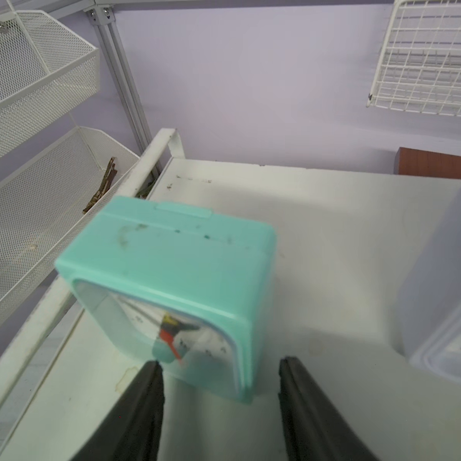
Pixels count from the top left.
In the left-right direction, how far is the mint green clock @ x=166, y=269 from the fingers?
left by 1.4 centimeters
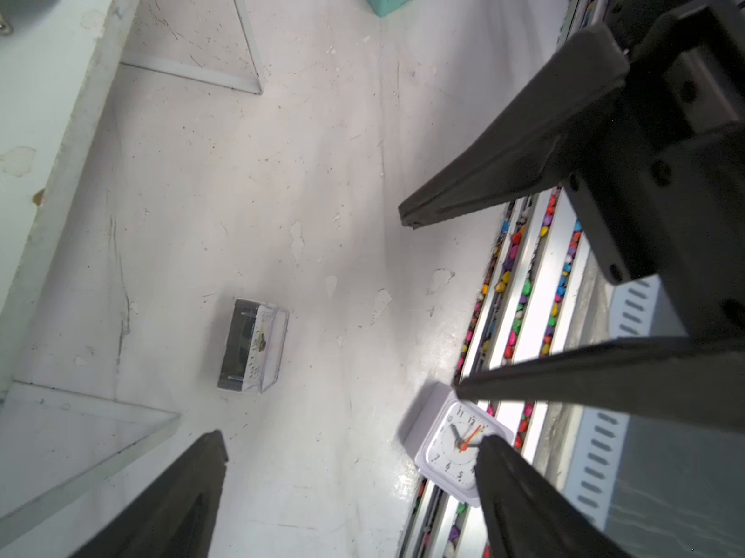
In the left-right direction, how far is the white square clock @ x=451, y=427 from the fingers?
right by 7.5 centimeters
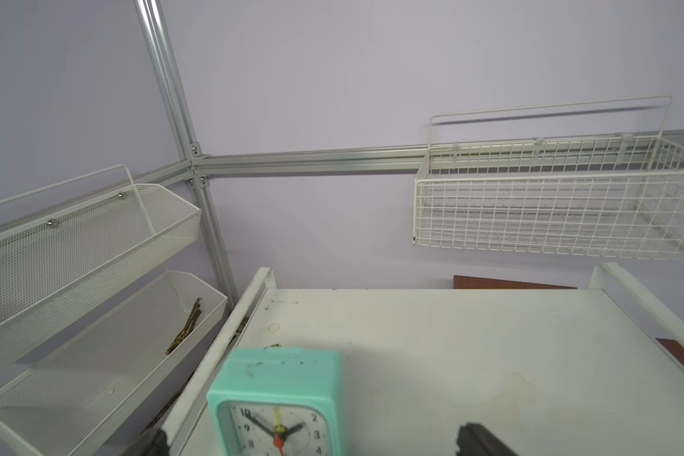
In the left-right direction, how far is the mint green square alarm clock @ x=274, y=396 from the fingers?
left by 1.6 centimeters
